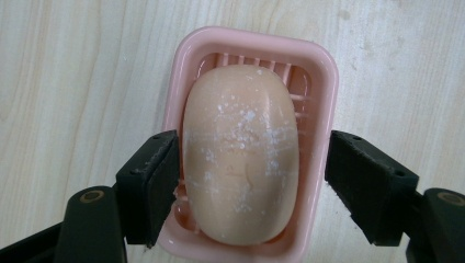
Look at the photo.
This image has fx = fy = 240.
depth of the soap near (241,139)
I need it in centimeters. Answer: 8.9cm.
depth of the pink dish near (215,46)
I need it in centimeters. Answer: 12.9cm.
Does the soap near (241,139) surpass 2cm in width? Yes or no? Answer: Yes.
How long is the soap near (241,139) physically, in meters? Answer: 0.083m.
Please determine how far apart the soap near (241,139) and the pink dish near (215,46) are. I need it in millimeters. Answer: 65mm.
